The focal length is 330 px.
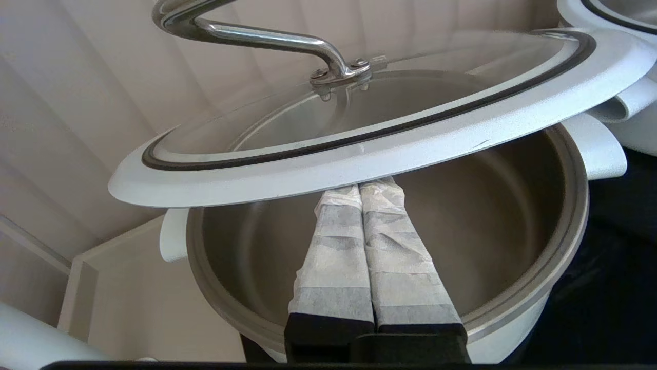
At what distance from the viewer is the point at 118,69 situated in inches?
15.31

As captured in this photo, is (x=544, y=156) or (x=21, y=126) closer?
(x=544, y=156)

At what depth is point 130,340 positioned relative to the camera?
1.182 ft

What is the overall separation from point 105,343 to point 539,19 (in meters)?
0.734

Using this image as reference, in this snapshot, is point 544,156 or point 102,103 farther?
point 102,103

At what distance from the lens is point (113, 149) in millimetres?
425

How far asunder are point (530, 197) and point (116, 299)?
466mm

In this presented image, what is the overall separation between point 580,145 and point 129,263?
1.693ft

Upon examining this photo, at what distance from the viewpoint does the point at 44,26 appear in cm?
34.3

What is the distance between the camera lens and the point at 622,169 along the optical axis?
26.0cm

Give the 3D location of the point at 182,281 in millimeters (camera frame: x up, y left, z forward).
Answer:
(-109, 174, 398)

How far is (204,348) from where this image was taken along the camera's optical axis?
0.331 metres

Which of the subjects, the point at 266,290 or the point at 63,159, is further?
the point at 63,159

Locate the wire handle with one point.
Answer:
[256,33]

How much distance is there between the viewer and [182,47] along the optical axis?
1.321ft

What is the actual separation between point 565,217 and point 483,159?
0.128 meters

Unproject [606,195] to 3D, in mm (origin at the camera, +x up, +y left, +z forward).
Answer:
(-6, -305, 365)

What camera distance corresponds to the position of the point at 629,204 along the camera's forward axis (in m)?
0.352
